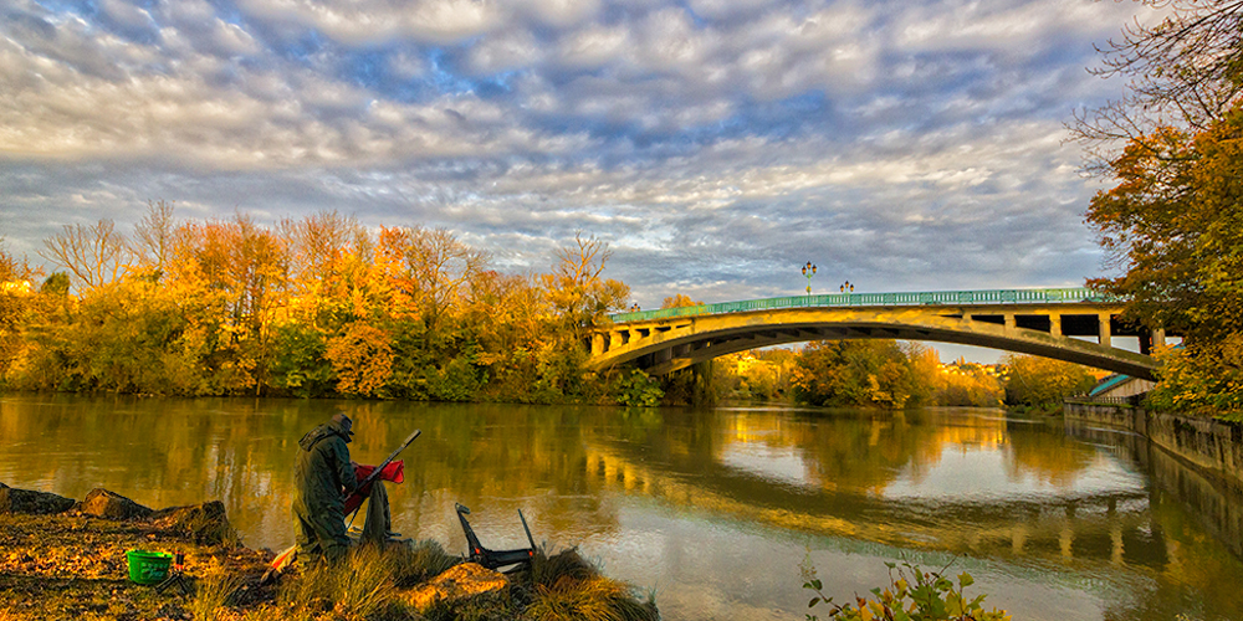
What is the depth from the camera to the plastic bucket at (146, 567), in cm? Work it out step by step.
Opposite edges: (126, 556), (172, 556)
Real size across the view ≈ 32.1 cm
Apparent size = 172 - 126 = 46 px
Focal length ≈ 590 px
Depth = focal length · real size / apparent size = 590 · 32.1 / 46 = 411.7 cm
